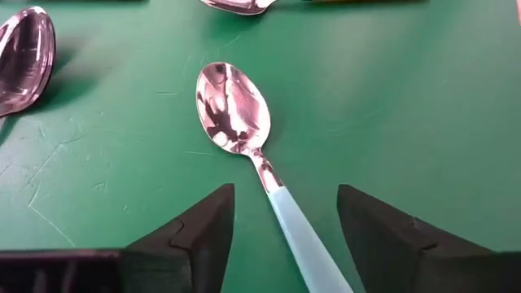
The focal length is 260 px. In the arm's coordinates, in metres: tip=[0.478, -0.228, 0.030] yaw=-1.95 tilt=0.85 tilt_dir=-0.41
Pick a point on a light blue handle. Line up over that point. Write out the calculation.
Light blue handle: pixel (324, 280)
Going straight down, the gripper lands at: (282, 208)
Offset right in the picture ≈ 0.017 m
Offset up in the picture ≈ -0.031 m
Picture right, in the arm's axes = (cos(yaw), sin(yaw)) = (cos(-1.95), sin(-1.95)) = (-0.370, -0.929)
Picture up, in the arm's axes = (-sin(yaw), cos(yaw)) = (0.929, -0.370)
Move = offset right * picture right + offset up * picture up = 0.017 * (-0.370, -0.929) + (-0.031) * (0.929, -0.370) = (-0.035, -0.004) m
New position = tip + move = (0.478, -0.228) + (-0.035, -0.004) = (0.443, -0.232) m
Distance to move = sqrt((-0.035)^2 + (-0.004)^2) = 0.035 m
Lined up to begin with (within 0.02 m)? 0.035 >= 0.02, so no
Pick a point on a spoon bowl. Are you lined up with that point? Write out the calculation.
Spoon bowl: pixel (28, 37)
Going straight down, the gripper lands at: (282, 208)
Offset right in the picture ≈ -0.155 m
Offset up in the picture ≈ 0.103 m
Picture right, in the arm's axes = (cos(yaw), sin(yaw)) = (cos(-1.95), sin(-1.95)) = (-0.370, -0.929)
Picture up, in the arm's axes = (-sin(yaw), cos(yaw)) = (0.929, -0.370)
Move = offset right * picture right + offset up * picture up = -0.155 * (-0.370, -0.929) + 0.103 * (0.929, -0.370) = (0.153, 0.106) m
New position = tip + move = (0.478, -0.228) + (0.153, 0.106) = (0.631, -0.122) m
Distance to move = sqrt(0.153^2 + 0.106^2) = 0.186 m
Lined up (within 0.02 m)? 0.186 >= 0.02, so no
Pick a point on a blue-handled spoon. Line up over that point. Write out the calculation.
Blue-handled spoon: pixel (232, 107)
Going straight down, the gripper lands at: (282, 208)
Offset right in the picture ≈ -0.027 m
Offset up in the picture ≈ 0.054 m
Picture right, in the arm's axes = (cos(yaw), sin(yaw)) = (cos(-1.95), sin(-1.95)) = (-0.370, -0.929)
Picture up, in the arm's axes = (-sin(yaw), cos(yaw)) = (0.929, -0.370)
Move = offset right * picture right + offset up * picture up = -0.027 * (-0.370, -0.929) + 0.054 * (0.929, -0.370) = (0.060, 0.005) m
New position = tip + move = (0.478, -0.228) + (0.060, 0.005) = (0.538, -0.223) m
Distance to move = sqrt(0.060^2 + 0.005^2) = 0.060 m
Lined up to begin with (within 0.02 m)? 0.060 >= 0.02, so no
